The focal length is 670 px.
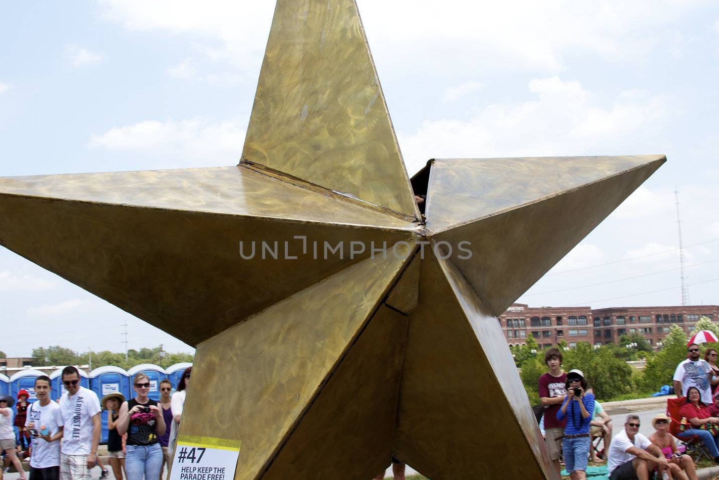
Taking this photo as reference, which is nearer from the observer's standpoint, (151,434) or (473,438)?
(473,438)

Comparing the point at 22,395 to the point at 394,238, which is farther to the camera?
the point at 22,395

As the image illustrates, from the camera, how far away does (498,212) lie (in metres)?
3.82

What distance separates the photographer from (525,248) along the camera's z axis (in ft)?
14.2

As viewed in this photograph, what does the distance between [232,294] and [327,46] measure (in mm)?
1770

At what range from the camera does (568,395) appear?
7.07 meters

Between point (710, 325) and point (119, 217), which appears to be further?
point (710, 325)

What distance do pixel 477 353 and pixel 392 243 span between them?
77cm

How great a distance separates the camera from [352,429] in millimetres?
3757

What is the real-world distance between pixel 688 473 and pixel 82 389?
7.25 metres

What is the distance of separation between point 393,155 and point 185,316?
1.59 meters

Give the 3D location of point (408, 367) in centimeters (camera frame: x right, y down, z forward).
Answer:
(27, 71, 376)

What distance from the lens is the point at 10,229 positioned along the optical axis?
12.4 feet

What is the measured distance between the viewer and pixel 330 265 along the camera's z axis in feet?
11.9

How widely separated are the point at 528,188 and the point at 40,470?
224 inches

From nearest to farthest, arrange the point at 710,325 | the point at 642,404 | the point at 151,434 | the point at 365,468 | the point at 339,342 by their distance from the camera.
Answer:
the point at 339,342, the point at 365,468, the point at 151,434, the point at 642,404, the point at 710,325

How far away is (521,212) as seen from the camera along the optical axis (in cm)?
398

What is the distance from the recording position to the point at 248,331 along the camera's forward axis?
3872 mm

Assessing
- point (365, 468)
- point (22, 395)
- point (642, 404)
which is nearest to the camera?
point (365, 468)

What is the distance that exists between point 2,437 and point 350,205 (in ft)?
28.4

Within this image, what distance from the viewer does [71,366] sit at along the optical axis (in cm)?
722

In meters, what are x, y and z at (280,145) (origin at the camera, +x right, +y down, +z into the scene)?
(-0.52, -0.63, 4.47)

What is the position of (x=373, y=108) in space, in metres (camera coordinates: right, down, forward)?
(0.08, -0.79, 4.07)
